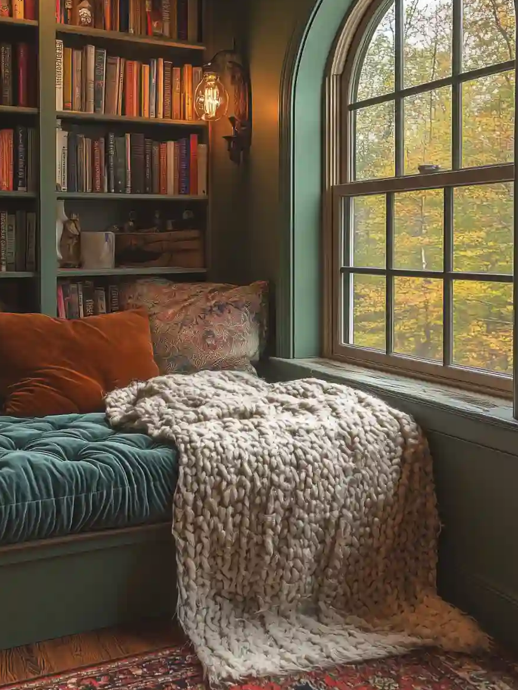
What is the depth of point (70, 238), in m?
3.07
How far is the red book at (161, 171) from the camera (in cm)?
321.9
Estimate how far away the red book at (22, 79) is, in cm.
292.0
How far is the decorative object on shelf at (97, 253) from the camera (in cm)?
305.7
